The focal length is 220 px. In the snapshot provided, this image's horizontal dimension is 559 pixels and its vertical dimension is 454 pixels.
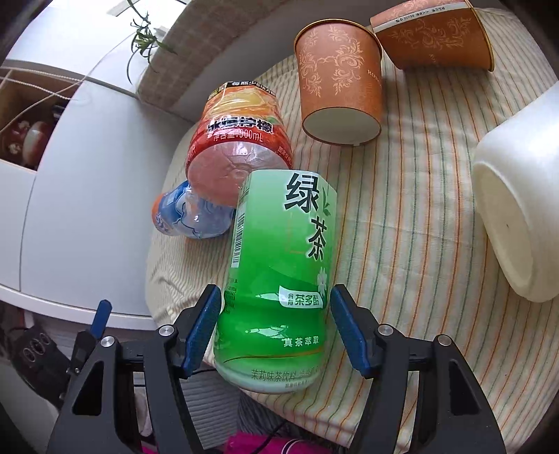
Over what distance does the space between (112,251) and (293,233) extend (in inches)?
22.47

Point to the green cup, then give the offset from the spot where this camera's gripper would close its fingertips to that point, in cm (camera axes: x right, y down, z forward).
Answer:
(279, 279), offset (0.1, -1.5, -3.1)

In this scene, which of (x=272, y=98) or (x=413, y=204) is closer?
(x=413, y=204)

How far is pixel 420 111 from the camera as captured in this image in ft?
0.351

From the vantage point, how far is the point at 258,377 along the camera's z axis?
8.4 centimetres

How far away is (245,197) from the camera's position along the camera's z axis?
114 millimetres

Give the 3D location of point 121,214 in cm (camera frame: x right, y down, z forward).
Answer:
(-41.7, -4.9, 47.1)

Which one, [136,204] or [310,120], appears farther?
[136,204]

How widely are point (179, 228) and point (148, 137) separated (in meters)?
0.493

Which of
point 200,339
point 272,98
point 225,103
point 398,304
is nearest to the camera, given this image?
point 200,339

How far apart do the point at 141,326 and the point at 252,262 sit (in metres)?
0.598

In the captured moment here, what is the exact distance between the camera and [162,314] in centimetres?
31.7

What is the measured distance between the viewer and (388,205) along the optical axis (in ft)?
0.387

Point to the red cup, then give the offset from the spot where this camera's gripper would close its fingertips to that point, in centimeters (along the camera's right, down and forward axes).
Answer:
(241, 150), offset (-2.3, -8.8, -0.1)

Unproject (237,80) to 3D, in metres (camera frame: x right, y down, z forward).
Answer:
(-0.087, -0.347, 0.395)

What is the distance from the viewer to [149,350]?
6.0 centimetres

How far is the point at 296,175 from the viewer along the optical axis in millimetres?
109

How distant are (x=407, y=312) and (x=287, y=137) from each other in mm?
139

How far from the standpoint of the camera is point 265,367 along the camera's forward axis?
0.281 feet
